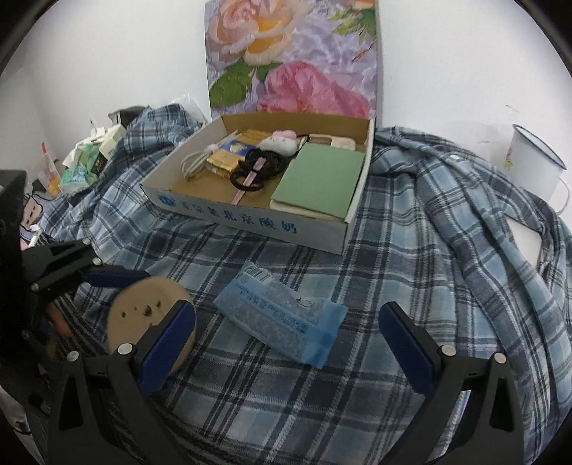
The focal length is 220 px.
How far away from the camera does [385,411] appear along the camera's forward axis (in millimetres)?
87

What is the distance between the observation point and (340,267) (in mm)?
161

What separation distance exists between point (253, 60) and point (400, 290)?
360 mm

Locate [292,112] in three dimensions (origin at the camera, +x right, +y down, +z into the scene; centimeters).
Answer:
(0.8, -17.1, 26.3)

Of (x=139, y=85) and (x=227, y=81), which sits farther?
(x=139, y=85)

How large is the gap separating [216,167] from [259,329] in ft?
0.68

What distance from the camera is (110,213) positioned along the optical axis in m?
0.26

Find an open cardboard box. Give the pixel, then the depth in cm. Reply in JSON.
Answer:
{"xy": [250, 225], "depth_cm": 18.2}

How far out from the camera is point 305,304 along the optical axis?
120mm

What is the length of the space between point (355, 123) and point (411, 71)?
15.2 centimetres

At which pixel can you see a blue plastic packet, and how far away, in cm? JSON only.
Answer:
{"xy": [282, 318], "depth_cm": 11.4}

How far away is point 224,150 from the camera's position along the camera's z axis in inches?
10.27

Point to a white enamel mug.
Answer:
(533,165)

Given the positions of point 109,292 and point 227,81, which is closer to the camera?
point 109,292

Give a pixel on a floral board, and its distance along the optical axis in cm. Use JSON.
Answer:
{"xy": [293, 54], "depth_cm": 22.9}

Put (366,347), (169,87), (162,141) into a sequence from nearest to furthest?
(366,347) < (162,141) < (169,87)

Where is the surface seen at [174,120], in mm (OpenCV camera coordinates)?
(-232, -248, 369)

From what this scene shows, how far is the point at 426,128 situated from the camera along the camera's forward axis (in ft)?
0.91

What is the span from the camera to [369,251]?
0.17 m

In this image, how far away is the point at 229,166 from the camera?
0.788 feet

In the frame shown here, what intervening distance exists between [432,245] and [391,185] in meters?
0.09
